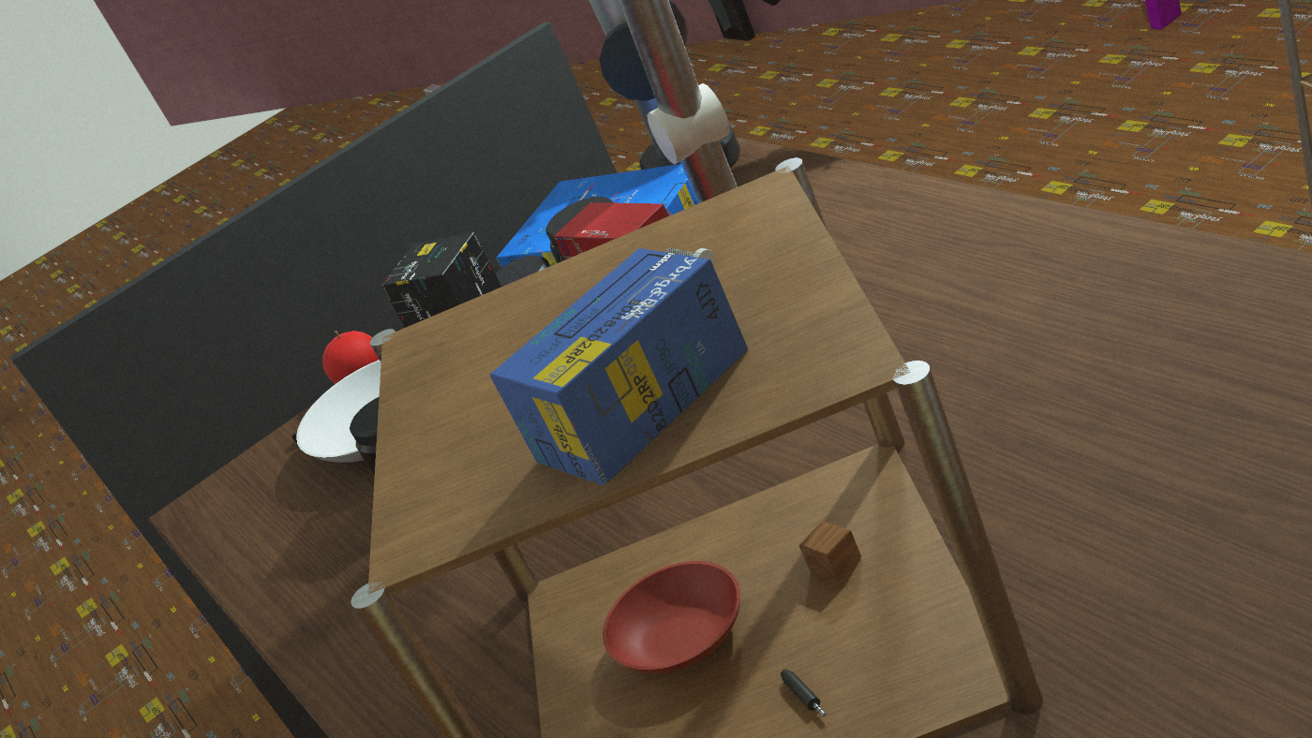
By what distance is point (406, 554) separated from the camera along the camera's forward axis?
0.846 m

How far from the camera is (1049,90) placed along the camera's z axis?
3540 millimetres

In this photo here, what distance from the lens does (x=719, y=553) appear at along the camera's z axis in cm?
117.5

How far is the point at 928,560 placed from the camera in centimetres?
107.6

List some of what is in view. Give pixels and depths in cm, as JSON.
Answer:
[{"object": "bowl", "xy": [672, 617], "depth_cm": 112.6}, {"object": "box", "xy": [620, 363], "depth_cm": 81.9}]

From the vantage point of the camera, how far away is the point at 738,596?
1082 mm

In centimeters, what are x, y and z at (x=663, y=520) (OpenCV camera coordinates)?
(0.7, 13.2, 125.0)

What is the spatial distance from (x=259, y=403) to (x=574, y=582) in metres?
0.927

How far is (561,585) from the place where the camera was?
1.219 metres

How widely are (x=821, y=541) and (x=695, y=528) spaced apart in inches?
5.96

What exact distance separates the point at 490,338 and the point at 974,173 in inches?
98.63

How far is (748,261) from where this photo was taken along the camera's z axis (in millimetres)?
979

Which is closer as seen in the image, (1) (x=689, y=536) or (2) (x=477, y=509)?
(2) (x=477, y=509)

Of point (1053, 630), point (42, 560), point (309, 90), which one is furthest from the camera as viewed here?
point (309, 90)

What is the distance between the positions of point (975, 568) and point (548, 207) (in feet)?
3.212

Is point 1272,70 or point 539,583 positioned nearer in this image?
point 539,583

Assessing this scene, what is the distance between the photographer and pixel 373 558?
33.71 inches

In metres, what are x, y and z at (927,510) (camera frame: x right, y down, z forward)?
(0.212, 0.111, 1.121)
